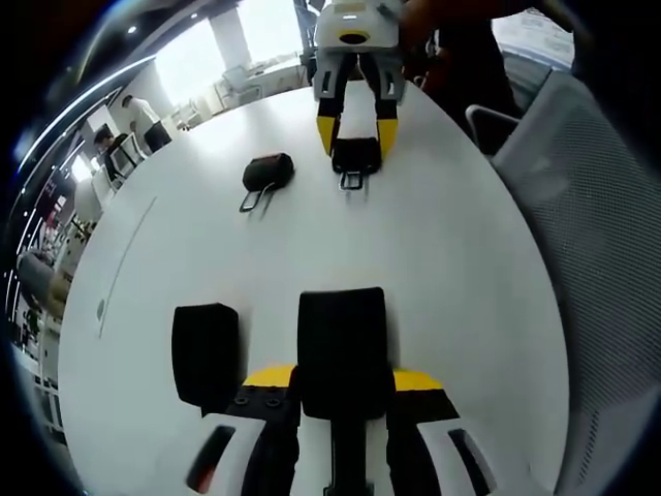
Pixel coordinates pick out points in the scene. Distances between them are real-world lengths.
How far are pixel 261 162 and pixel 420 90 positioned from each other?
1.481ft

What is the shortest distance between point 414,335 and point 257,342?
11.6 cm

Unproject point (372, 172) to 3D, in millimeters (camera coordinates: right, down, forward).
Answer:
(35, -98, 223)

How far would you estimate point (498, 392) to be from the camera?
0.348 ft

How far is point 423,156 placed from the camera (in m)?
0.235

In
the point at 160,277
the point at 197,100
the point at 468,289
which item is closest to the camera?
the point at 468,289

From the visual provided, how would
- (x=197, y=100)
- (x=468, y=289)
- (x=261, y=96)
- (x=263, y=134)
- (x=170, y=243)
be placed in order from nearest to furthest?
1. (x=468, y=289)
2. (x=170, y=243)
3. (x=263, y=134)
4. (x=261, y=96)
5. (x=197, y=100)

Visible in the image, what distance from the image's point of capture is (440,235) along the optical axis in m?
0.177

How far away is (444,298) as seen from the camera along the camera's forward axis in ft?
0.490

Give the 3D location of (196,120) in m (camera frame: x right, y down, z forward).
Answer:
(-2.769, -2.733, 2.869)

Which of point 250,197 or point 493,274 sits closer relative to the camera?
point 493,274

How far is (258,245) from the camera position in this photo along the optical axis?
7.82 inches

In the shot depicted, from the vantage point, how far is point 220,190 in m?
0.259

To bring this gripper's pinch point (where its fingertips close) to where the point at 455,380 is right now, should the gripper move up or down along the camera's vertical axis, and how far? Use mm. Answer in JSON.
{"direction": "down", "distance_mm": 22}

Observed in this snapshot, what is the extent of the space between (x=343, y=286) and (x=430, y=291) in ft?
0.217

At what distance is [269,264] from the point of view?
186 millimetres

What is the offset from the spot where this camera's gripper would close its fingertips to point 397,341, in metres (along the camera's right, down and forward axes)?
(0.035, -0.004, 0.024)

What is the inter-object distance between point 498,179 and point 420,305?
7.83 inches

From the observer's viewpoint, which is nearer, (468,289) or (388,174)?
(468,289)

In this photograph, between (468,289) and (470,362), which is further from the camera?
(468,289)

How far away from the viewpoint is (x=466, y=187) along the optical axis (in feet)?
0.663

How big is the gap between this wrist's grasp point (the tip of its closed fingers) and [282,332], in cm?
6.1

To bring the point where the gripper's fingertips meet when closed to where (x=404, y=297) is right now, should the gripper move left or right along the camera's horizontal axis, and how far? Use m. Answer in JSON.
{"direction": "right", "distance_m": 0.043}

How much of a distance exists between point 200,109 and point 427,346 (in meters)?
4.848

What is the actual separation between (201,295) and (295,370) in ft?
0.455

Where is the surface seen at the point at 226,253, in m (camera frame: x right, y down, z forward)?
(-0.115, -0.009, 0.200)

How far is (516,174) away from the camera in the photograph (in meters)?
0.183
